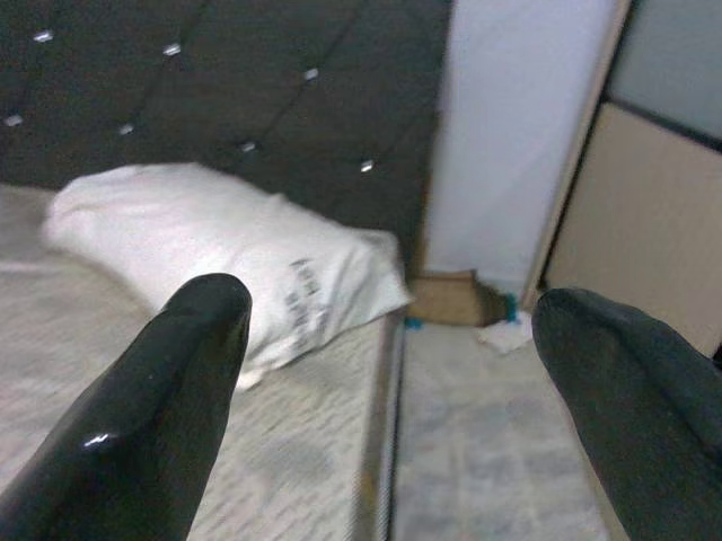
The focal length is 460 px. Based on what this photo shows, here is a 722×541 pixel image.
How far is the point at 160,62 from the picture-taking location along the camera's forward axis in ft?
3.103

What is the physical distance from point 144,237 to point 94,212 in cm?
15.4

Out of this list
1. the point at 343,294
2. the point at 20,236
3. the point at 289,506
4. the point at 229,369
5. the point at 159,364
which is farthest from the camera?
the point at 20,236

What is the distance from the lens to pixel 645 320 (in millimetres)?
79

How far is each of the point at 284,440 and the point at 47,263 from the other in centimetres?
61.2

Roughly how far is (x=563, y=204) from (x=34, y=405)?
1340 mm

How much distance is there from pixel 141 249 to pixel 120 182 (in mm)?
226

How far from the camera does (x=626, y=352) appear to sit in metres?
0.074

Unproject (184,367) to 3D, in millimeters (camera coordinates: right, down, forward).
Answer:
(-27, 14, 68)

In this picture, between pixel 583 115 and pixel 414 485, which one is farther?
pixel 583 115

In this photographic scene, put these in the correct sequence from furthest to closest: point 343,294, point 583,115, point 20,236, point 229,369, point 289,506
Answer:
point 583,115 > point 20,236 > point 343,294 > point 289,506 > point 229,369

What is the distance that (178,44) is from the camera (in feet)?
3.046

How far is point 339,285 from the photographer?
711 mm

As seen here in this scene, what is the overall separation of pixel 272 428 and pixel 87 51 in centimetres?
88.2

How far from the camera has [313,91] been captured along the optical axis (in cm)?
95.5

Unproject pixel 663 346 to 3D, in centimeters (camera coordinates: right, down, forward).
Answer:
(4.7, 1.2, 7.2)

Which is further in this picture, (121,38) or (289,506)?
(121,38)

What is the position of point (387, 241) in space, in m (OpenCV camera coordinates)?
(0.052, -0.064, 1.026)

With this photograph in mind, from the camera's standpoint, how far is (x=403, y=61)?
3.018 feet

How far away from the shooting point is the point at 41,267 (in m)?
0.833

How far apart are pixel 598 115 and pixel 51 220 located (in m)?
1.315

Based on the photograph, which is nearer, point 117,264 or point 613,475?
point 613,475

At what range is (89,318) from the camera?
28.14 inches
